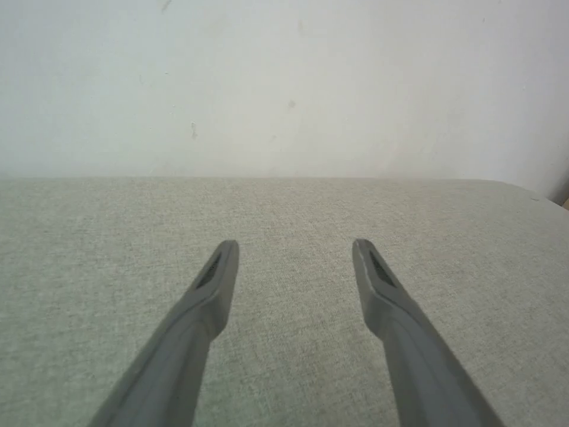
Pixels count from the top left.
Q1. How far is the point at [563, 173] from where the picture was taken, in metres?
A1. Estimated at 0.777 m.

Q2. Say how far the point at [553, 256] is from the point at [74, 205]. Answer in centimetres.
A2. 37.9 cm

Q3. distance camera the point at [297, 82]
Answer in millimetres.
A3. Its depth is about 387 mm.

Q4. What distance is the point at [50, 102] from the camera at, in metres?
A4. About 0.319 m.

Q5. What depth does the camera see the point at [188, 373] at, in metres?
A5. Approximately 0.067 m.

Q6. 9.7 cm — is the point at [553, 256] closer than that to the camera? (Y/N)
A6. N.

